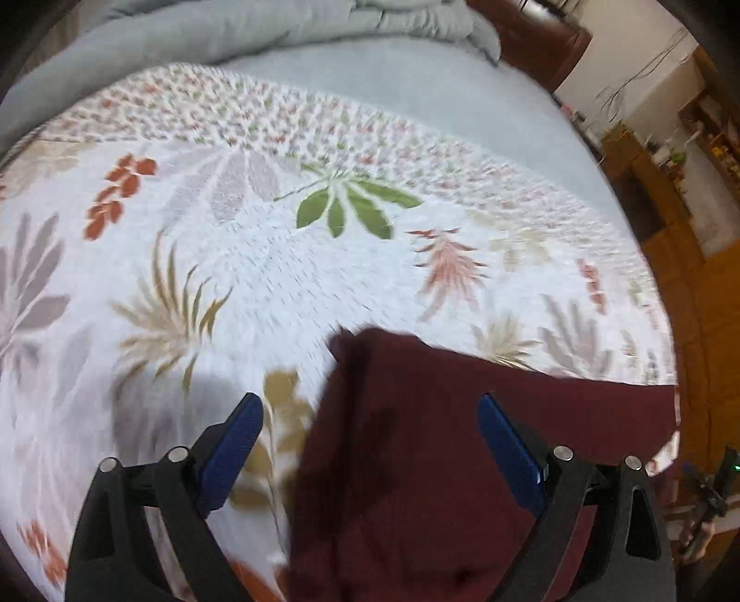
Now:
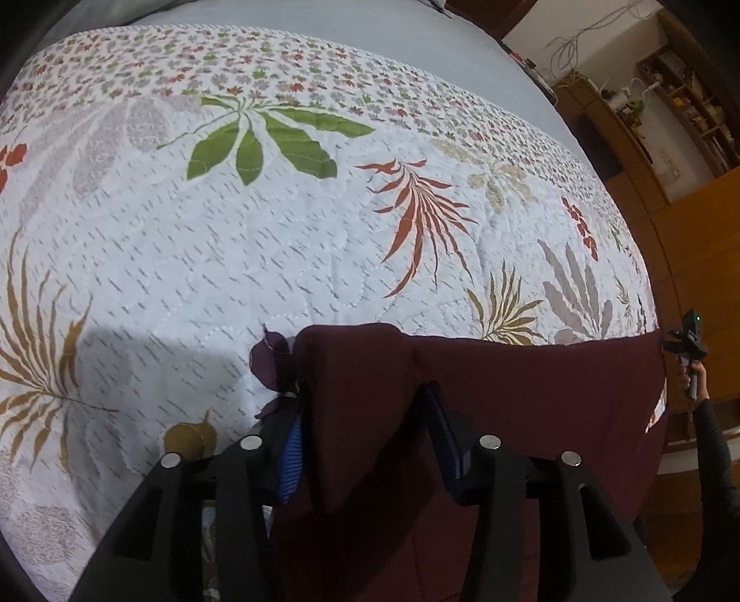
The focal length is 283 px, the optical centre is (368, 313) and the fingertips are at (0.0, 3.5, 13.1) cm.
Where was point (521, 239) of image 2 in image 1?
[527, 292]
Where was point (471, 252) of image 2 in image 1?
[481, 299]
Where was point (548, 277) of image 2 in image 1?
[546, 324]
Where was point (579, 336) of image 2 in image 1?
[569, 375]
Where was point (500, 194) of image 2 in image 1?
[515, 256]
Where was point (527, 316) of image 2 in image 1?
[521, 351]
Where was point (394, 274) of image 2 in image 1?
[423, 308]
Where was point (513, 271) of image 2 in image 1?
[511, 317]
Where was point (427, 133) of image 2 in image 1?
[463, 204]
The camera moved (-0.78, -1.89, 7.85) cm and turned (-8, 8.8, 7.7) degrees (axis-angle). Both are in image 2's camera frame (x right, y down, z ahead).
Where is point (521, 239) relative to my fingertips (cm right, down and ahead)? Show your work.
Same point in image 1: (527, 292)
Lens distortion: large, but it mostly cancels out here
Corrected for the turn = (527, 292) rotated by (8, -8.8, -7.7) degrees = (471, 237)
Shift in x = 471 - 521 = -50 px
Pixels from centre = 471 - 368 = 103 px
Depth = (focal length * move right - pixels from centre * move ahead) / shift = (283 * (-0.78) - 103 * 7.85) / (-50) = (-220.74 - 808.55) / (-50) = -1029.29 / (-50) = 20.6 cm
Right of the camera ≈ 12.7 cm
Down from the camera ≈ -6.2 cm
From the fingertips = (right, down, depth) - fingertips = (12.7, -6.2, 20.6) - (0.0, 3.5, 13.1) = (12.7, -9.7, 7.5) cm
Would the fingertips close on that exact spot? no
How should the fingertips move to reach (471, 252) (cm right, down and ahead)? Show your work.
Same point in image 1: (481, 299)
Lens distortion: small
Corrected for the turn = (481, 299) rotated by (8, -8.8, -7.7) degrees = (430, 249)
Shift in x = 430 - 471 = -41 px
Pixels from centre = 430 - 368 = 62 px
Depth = (focal length * move right - pixels from centre * move ahead) / shift = (283 * (-0.78) - 62 * 7.85) / (-41) = (-220.74 - 486.7) / (-41) = -707.44 / (-41) = 17.3 cm
Right of the camera ≈ 6.7 cm
Down from the camera ≈ -4.0 cm
From the fingertips = (right, down, depth) - fingertips = (6.7, -4.0, 17.3) - (0.0, 3.5, 13.1) = (6.7, -7.5, 4.2) cm
Would the fingertips close on that exact spot? no
